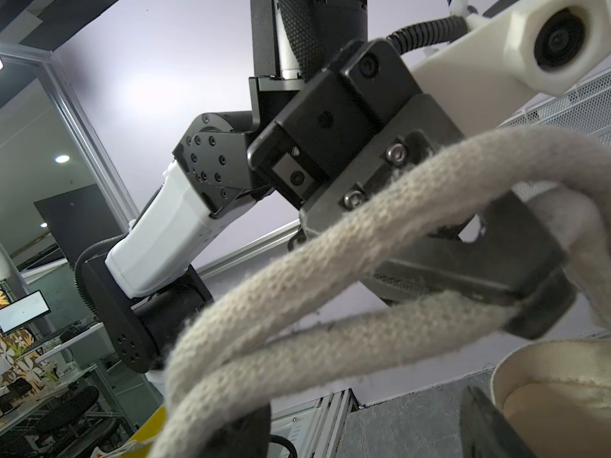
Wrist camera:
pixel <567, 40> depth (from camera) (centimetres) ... 10.9
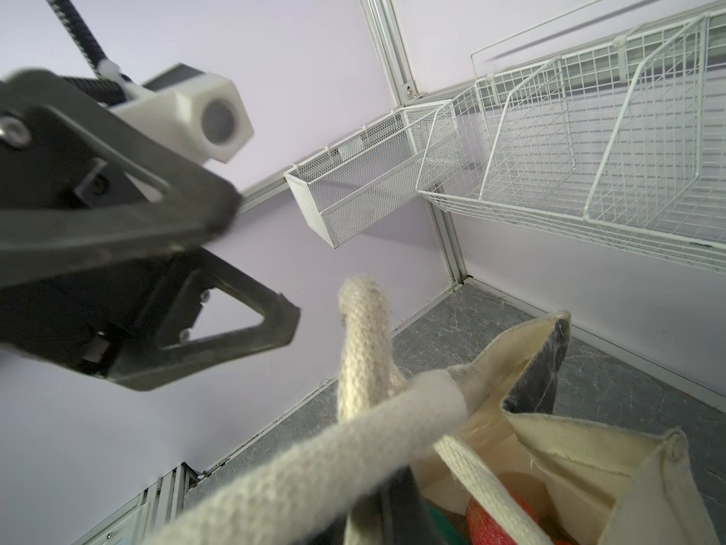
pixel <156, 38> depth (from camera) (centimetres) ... 42.7
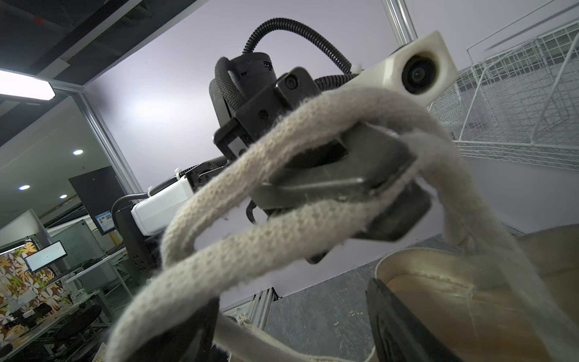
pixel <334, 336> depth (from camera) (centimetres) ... 48.4
